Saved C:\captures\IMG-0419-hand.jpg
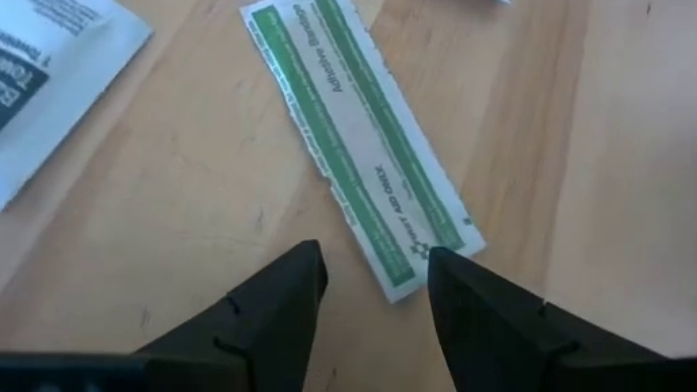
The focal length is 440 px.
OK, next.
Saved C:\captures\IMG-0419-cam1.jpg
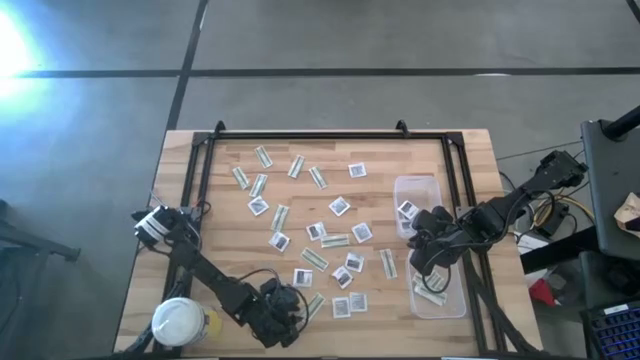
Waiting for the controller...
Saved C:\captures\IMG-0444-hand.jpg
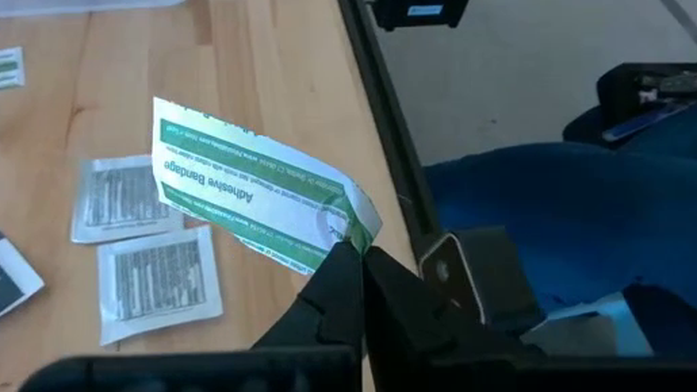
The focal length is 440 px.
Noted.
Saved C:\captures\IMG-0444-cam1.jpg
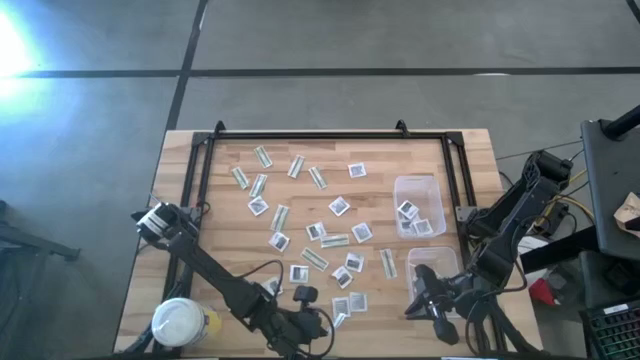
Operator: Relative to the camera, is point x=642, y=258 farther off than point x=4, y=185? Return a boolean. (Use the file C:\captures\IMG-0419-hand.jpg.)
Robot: true
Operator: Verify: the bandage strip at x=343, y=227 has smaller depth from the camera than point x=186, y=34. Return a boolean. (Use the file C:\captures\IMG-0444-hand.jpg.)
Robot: true
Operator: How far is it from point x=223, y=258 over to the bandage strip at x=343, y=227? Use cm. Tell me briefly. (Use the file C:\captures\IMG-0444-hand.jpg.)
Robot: roughly 13.6cm
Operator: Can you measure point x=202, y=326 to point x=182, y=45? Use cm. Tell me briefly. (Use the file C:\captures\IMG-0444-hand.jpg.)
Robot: Best guess: 19.2cm.
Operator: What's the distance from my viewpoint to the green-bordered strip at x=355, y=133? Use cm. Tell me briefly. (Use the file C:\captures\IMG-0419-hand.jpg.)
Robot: It's about 9.6cm away.
